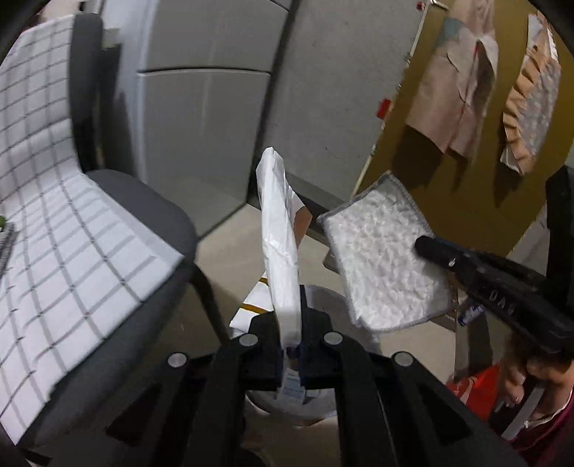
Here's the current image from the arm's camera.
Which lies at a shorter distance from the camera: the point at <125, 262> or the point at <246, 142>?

the point at <125, 262>

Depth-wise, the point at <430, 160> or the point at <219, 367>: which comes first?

the point at <219, 367>

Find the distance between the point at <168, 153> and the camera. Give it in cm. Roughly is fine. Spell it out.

fifty centimetres

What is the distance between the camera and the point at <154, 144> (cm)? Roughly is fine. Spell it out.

forty-four centimetres

